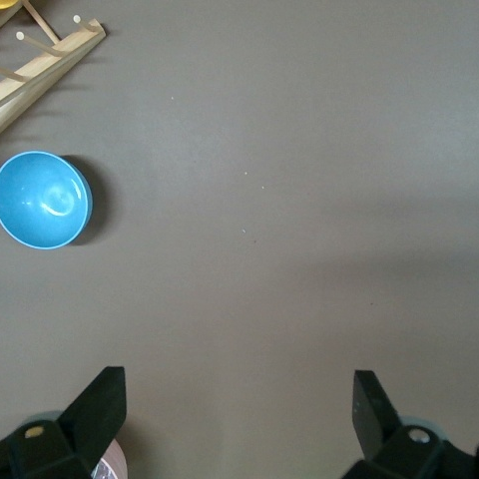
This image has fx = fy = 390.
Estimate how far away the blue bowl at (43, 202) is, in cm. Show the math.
True span ≈ 13.4 cm
Opposite edges: (13, 237), (68, 162)
Span in pixels = √((68 - 13)² + (237 - 162)²) = 93 px
Distance = focal length × true span / span in pixels = 390 × 13.4 / 93 = 56.2 cm
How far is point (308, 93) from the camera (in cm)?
54.5
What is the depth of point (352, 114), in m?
0.55
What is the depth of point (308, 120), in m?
0.55
